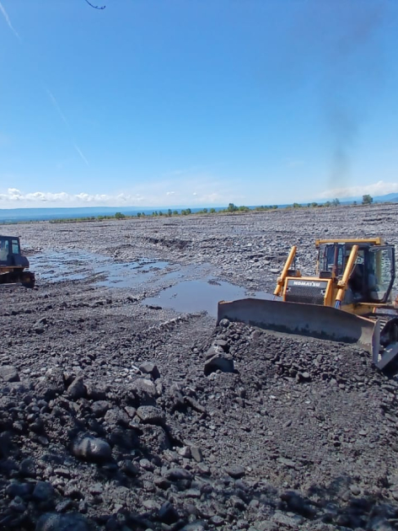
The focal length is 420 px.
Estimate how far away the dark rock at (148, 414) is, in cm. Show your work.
Endpoints: (136, 413), (164, 416)
True span ≈ 33.0 cm
Span in pixels = √((164 − 136)² + (416 − 413)²) = 28 px
Distance = focal length × true span / span in pixels = 420 × 33.0 / 28 = 495.0 cm
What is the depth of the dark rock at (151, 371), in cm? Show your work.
Endpoints: (140, 364), (160, 376)
True span ≈ 37.3 cm
Span in pixels = √((160 − 140)² + (376 − 364)²) = 23 px
Distance = focal length × true span / span in pixels = 420 × 37.3 / 23 = 681.1 cm
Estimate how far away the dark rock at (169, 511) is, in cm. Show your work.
Endpoints: (164, 502), (175, 522)
True span ≈ 18.1 cm
Span in pixels = √((175 − 164)² + (522 − 502)²) = 23 px
Distance = focal length × true span / span in pixels = 420 × 18.1 / 23 = 330.5 cm
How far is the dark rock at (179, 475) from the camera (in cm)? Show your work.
Endpoints: (164, 475), (190, 474)
True span ≈ 25.0 cm
Span in pixels = √((190 − 164)² + (475 − 474)²) = 26 px
Distance = focal length × true span / span in pixels = 420 × 25.0 / 26 = 403.8 cm
